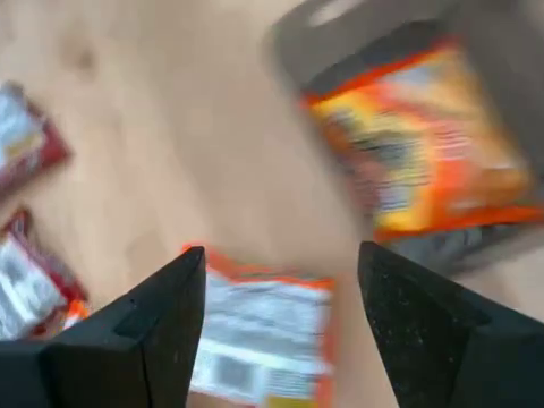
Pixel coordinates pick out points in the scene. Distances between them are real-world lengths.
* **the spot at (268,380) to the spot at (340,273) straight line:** 9 cm.
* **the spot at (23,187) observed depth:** 39 cm.
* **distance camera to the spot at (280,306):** 26 cm.
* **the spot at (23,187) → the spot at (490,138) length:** 44 cm.
